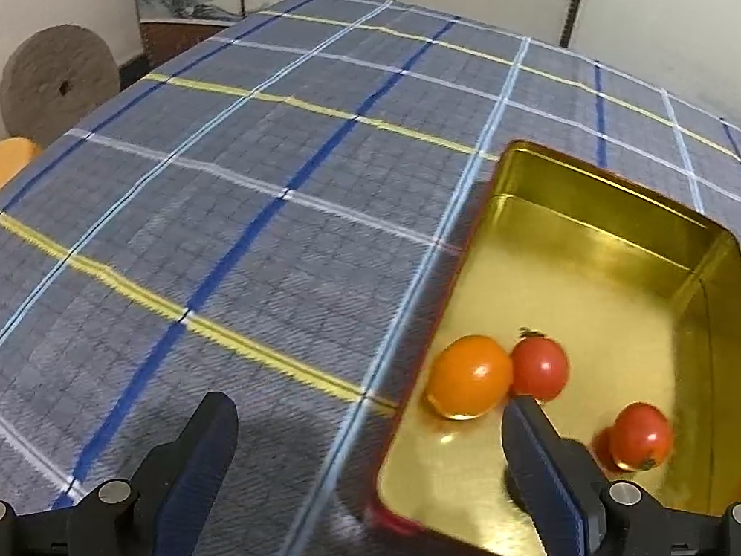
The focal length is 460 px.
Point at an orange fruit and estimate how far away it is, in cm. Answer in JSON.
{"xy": [470, 374], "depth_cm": 18.2}
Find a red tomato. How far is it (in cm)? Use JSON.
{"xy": [541, 360], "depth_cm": 19.1}
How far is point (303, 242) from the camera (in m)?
0.27
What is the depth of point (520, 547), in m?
0.16
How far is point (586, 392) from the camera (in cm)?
21.1
